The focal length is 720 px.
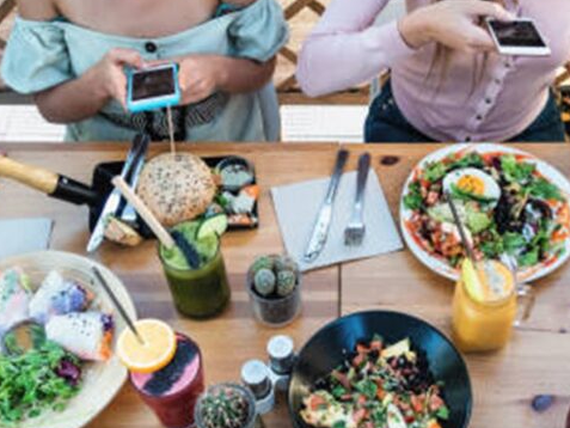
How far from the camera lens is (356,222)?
49.0 inches

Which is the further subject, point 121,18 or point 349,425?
point 121,18

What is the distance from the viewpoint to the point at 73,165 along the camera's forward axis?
4.54 ft

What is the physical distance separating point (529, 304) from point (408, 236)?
0.23 m

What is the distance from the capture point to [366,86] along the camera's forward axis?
2859 millimetres

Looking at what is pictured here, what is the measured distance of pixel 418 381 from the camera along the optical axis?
106cm

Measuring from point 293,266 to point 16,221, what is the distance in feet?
1.77

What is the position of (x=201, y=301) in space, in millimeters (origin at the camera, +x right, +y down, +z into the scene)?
(-126, 134, 1122)

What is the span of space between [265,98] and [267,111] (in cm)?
4

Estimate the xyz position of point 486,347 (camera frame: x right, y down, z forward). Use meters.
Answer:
(0.31, 0.20, 1.09)

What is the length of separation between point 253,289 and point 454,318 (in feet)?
1.02

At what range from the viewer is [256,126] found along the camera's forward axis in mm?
1881

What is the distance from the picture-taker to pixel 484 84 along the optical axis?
1582 mm

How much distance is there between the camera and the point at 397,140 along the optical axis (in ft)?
5.89

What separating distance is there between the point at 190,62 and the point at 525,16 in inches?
27.7

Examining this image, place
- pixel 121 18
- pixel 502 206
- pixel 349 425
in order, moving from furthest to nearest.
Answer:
pixel 121 18
pixel 502 206
pixel 349 425

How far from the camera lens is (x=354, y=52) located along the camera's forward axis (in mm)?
1412

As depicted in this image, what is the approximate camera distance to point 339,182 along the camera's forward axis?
133 centimetres

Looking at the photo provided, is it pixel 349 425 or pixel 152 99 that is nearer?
pixel 349 425

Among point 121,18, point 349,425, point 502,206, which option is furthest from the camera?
point 121,18

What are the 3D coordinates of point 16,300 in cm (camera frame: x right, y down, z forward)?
(-42, 13, 117)

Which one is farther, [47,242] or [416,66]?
[416,66]

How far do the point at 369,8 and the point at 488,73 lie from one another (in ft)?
1.00
